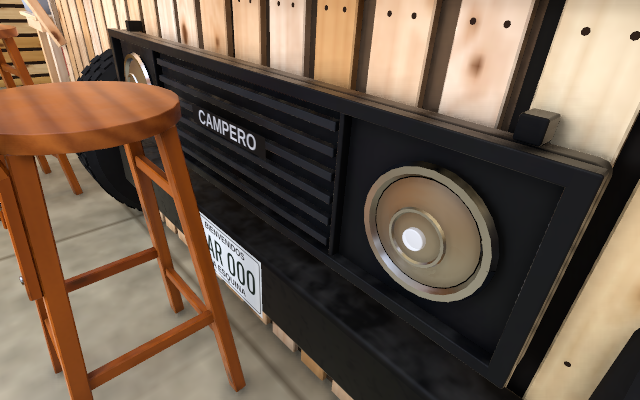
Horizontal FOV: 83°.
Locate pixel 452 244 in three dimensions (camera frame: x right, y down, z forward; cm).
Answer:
(16.5, 5.5, 45.4)

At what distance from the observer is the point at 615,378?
0.384 metres

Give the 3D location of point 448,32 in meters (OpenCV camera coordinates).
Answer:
(0.167, -0.218, 0.474)

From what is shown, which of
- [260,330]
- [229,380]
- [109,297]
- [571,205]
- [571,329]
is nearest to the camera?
[571,205]

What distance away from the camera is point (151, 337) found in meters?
1.066

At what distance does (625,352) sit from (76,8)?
6.797ft

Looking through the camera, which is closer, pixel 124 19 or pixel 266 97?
pixel 266 97

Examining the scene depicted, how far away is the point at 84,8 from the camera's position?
4.933 ft

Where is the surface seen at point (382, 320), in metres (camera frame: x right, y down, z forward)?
(0.110, 0.212, 0.642)

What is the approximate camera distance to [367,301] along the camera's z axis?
2.231 feet

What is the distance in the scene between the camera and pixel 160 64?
95.0cm

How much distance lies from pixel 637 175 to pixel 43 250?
75.9 centimetres

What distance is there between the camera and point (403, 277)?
1.787 ft

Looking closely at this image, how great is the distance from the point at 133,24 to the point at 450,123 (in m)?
1.067

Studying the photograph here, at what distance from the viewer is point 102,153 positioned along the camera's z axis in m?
1.346

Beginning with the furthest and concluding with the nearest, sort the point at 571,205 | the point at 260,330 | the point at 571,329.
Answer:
the point at 260,330 → the point at 571,329 → the point at 571,205

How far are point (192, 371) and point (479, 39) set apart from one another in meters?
1.001

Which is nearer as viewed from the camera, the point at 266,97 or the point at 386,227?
the point at 386,227

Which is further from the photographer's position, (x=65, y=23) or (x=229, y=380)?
(x=65, y=23)

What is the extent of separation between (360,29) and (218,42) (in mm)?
417

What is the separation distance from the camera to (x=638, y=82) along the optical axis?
341mm

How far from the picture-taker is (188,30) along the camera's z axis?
0.924 metres

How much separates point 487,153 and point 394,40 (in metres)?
0.226
